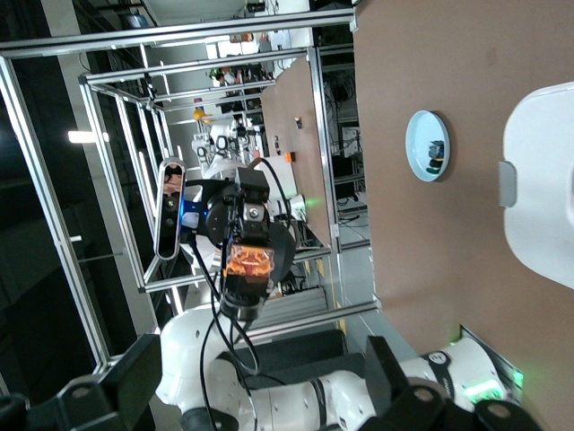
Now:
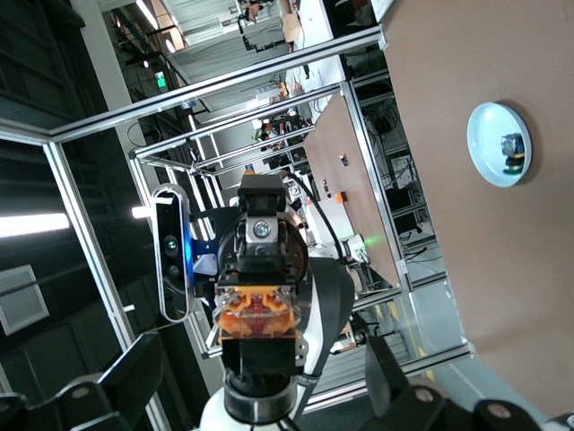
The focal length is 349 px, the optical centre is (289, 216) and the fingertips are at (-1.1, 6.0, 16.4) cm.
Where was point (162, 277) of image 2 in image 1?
[160, 225]
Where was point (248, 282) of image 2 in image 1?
[248, 244]
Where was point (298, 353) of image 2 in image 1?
[267, 286]
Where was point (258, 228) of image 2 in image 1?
[252, 212]
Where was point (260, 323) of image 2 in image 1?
[251, 267]
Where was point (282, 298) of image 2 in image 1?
[265, 256]
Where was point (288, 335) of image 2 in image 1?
[265, 276]
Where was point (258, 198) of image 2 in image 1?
[252, 191]
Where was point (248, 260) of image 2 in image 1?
[251, 232]
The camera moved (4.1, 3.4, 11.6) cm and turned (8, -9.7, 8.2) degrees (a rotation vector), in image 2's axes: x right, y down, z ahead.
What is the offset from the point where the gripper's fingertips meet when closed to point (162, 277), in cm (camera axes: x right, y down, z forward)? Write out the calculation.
Same point in image 1: (160, 225)
Lens distortion: small
Corrected for the turn = (160, 225) rotated by (-8, 9.7, -8.2) degrees = (228, 286)
Disparity in x = 228 - 162 = 66 px
Pixels from centre = 228 - 289 = -61 px
Depth = (focal length * move right - pixels from centre * move ahead) / disparity = (349 * 4.1 - (-61) * 11.6) / 66 = (1430.9 - (-707.6)) / 66 = 2138.5 / 66 = 32.4 cm
Right of the camera = (x - centre x) * depth / focal length = (162 - 289) * 32.4 / 349 = -11.8 cm
Down from the camera = (y - centre y) * depth / focal length = (277 - 216) * 32.4 / 349 = 5.7 cm
Offset = (right, down, depth) - fingertips = (-11.8, 5.7, 32.4) - (-1.1, 6.0, 16.4) = (-10.7, -0.3, 16.0) cm
If I closed now, would that point be between the fingertips? no
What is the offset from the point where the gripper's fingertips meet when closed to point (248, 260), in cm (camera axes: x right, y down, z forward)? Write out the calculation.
Same point in image 1: (251, 232)
Lens distortion: small
Corrected for the turn = (251, 232) rotated by (-8, 9.7, -8.2) degrees = (316, 282)
Disparity in x = 316 - 248 = 68 px
Pixels from centre = 316 - 289 = 27 px
Depth = (focal length * move right - pixels from centre * move ahead) / disparity = (349 * 4.1 - 27 * 11.6) / 68 = (1430.9 - 313.2) / 68 = 1117.7 / 68 = 16.4 cm
Right of the camera = (x - centre x) * depth / focal length = (248 - 289) * 16.4 / 349 = -1.9 cm
Down from the camera = (y - centre y) * depth / focal length = (260 - 216) * 16.4 / 349 = 2.1 cm
Offset = (right, down, depth) - fingertips = (-1.9, 2.1, 16.4) - (-1.1, 6.0, 16.4) = (-0.8, -3.9, 0.0) cm
If I closed now, would that point be between the fingertips? no
